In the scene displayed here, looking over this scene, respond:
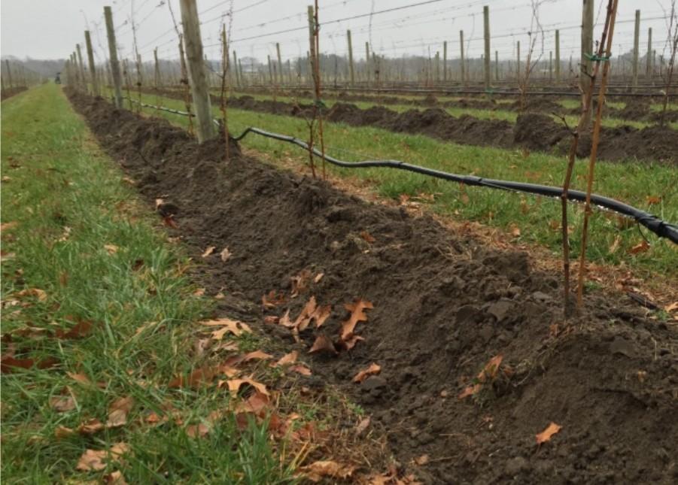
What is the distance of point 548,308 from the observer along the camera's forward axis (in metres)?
2.44

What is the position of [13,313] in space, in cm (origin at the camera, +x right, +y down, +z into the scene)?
(-175, 39, 288)

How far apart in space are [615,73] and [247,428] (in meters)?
49.9

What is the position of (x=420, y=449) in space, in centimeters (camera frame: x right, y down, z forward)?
(33, 83, 215)

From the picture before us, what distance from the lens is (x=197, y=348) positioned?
2607 millimetres

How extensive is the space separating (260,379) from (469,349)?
0.99 metres

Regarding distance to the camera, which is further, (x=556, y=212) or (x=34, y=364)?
(x=556, y=212)

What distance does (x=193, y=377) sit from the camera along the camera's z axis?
2365 millimetres

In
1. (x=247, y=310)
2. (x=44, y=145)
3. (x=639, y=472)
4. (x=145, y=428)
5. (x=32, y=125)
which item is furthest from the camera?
(x=32, y=125)

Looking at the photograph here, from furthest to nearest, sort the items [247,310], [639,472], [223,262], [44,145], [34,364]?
[44,145] > [223,262] > [247,310] > [34,364] > [639,472]

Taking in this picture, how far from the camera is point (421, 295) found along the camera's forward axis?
2936mm

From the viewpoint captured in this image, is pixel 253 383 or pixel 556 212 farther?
pixel 556 212

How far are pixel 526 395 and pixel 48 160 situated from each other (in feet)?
28.0

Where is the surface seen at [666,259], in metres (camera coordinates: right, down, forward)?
(2.21, 0.12, 3.60)

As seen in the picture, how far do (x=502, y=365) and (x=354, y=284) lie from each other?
4.16 ft

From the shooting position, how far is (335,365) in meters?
2.80

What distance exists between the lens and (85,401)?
2174 mm

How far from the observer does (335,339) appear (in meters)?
3.00

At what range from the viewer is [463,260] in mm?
3109

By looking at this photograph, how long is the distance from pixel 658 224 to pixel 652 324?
69 centimetres

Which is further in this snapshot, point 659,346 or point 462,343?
point 462,343

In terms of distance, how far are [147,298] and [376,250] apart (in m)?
1.47

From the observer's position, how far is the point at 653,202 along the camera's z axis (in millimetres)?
4875
